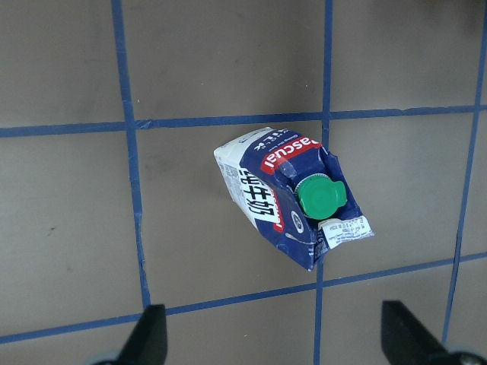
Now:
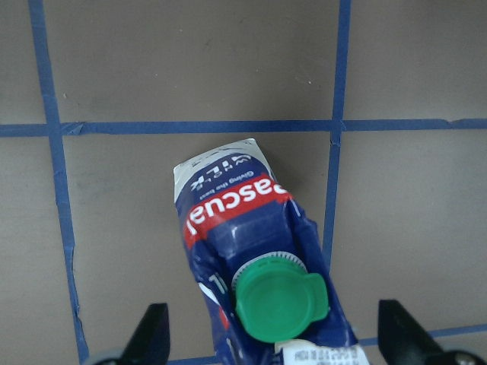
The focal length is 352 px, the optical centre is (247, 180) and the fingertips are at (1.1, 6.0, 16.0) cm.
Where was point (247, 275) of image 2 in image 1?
[304, 184]
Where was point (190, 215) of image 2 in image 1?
[267, 158]
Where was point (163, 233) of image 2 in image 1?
[207, 199]
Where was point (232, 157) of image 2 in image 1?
[277, 130]
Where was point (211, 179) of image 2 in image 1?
[271, 142]
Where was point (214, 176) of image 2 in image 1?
[271, 140]
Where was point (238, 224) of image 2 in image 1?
[295, 160]
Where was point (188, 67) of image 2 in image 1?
[224, 78]
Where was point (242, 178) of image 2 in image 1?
[291, 138]
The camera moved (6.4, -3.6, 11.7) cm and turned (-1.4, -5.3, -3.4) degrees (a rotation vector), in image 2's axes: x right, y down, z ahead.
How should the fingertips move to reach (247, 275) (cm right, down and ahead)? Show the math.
In image 1: (304, 184)
Lens distortion: small
With the camera's turn undone = (304, 184) rotated by (1.4, 5.3, 3.4) degrees = (338, 180)
Disparity in y = 180 - 275 = -95 px
Pixels from centre = 180 - 180 = 0 px
Depth = (focal length * move down - pixels from centre * move ahead) / disparity = (352 * (-3.6) - 0 * 11.7) / (-95) = (-1267.2 - 0) / (-95) = -1267.2 / (-95) = 13.3 cm
Right of the camera = (x - centre x) * depth / focal length = (247 - 247) * 13.3 / 352 = 0.0 cm
Down from the camera = (y - centre y) * depth / focal length = (275 - 180) * 13.3 / 352 = 3.6 cm
From the fingertips = (right, down, depth) - fingertips = (0.0, 3.6, 13.3) - (1.1, 6.0, 16.0) = (-1.1, -2.4, -2.7) cm
Between the fingers? no
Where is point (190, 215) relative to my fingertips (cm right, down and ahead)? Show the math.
In image 1: (267, 158)
Lens distortion: small
With the camera's turn undone = (267, 158) rotated by (1.4, 5.3, 3.4) degrees = (302, 151)
Disparity in x = 302 - 190 = 112 px
Pixels from centre = 302 - 247 = 55 px
Depth = (focal length * move right - pixels from centre * move ahead) / disparity = (352 * 6.4 - 55 * 11.7) / 112 = (2252.8 - 643.5) / 112 = 1609.3 / 112 = 14.4 cm
Right of the camera = (x - centre x) * depth / focal length = (190 - 247) * 14.4 / 352 = -2.3 cm
Down from the camera = (y - centre y) * depth / focal length = (215 - 180) * 14.4 / 352 = 1.4 cm
From the fingertips = (right, down, depth) - fingertips = (-2.3, 1.4, 14.4) - (1.1, 6.0, 16.0) = (-3.4, -4.6, -1.6) cm
Between the fingers? no
